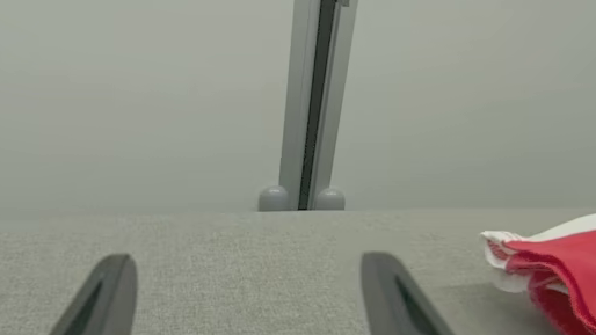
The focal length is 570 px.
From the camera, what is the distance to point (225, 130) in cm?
72.1

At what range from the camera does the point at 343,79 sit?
722mm

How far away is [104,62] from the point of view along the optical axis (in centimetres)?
65.5

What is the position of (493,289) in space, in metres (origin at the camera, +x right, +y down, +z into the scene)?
(0.114, 0.071, 0.333)

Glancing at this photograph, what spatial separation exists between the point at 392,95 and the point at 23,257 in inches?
20.41

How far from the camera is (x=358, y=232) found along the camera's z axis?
0.40m

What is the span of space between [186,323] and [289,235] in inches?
4.92

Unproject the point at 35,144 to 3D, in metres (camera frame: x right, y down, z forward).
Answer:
(-0.313, -0.028, 0.672)

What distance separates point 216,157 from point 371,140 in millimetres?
203

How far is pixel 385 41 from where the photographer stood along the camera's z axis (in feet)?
2.33

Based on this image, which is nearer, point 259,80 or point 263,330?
point 263,330

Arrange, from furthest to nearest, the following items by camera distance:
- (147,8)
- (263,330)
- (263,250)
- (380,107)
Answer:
1. (380,107)
2. (147,8)
3. (263,250)
4. (263,330)

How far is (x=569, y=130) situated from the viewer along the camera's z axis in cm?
80.7

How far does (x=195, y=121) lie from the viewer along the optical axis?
0.71 metres

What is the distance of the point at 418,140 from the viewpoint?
772 millimetres

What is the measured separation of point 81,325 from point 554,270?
24.2 cm

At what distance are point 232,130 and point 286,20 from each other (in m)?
0.15

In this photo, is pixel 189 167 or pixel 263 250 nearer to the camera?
pixel 263 250

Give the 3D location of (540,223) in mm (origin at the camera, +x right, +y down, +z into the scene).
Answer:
(185, 43, 443)

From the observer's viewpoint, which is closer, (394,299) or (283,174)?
(394,299)

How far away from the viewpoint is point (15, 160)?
67.5 cm

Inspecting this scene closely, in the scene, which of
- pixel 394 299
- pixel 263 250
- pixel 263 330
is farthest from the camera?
pixel 263 250

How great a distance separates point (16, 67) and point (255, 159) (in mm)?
301
